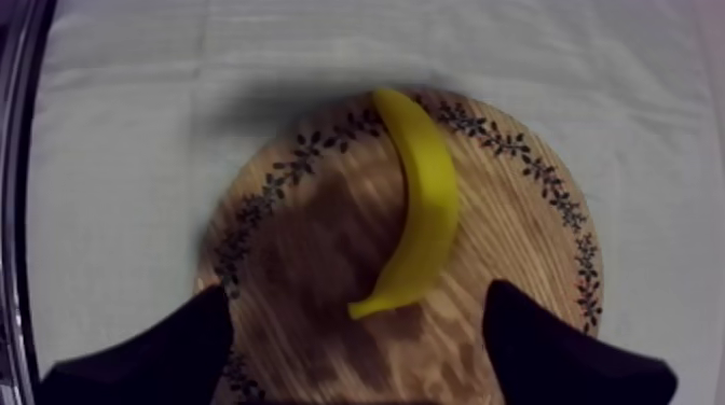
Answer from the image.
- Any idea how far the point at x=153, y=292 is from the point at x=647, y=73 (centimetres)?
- approximately 45.6 cm
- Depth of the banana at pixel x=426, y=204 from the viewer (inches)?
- approximately 9.9 in
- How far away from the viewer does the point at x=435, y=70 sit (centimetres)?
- approximately 29.0 cm
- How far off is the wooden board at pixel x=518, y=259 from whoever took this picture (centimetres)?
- approximately 29.3 cm
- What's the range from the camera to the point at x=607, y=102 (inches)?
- approximately 12.4 in
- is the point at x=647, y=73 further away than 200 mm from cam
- yep
